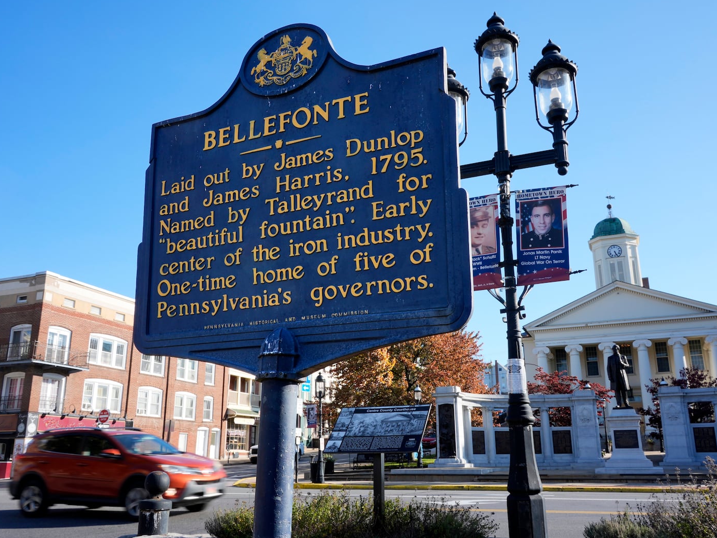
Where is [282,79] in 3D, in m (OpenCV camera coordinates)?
(-0.81, -2.03, 6.43)

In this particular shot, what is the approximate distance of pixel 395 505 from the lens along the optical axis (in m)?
8.77

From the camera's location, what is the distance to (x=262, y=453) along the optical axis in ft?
17.8

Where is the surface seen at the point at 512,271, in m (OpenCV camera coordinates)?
(2.42, 0.04, 9.40)

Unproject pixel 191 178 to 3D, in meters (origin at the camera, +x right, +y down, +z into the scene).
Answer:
(-1.86, -1.01, 6.68)

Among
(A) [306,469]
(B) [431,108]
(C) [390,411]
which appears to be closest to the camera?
(B) [431,108]

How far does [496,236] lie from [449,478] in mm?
14696

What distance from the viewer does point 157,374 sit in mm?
45183

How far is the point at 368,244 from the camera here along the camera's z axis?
5.58m

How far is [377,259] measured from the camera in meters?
5.49

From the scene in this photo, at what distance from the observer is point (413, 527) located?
8.06 meters

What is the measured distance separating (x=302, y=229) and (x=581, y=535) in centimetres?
702

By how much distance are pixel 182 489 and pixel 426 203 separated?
8.96 meters

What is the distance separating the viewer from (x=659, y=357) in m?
58.6

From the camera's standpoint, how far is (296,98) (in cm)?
635

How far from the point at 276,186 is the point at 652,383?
164ft

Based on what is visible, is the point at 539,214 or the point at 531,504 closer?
the point at 531,504

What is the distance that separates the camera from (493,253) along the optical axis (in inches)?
460

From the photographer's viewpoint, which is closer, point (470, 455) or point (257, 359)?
point (257, 359)

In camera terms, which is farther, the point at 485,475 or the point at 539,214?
the point at 485,475

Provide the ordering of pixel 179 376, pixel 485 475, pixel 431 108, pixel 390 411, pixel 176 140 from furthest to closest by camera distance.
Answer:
pixel 179 376 > pixel 485 475 > pixel 390 411 > pixel 176 140 > pixel 431 108

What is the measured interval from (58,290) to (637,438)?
34.5 m

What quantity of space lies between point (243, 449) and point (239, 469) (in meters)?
18.8
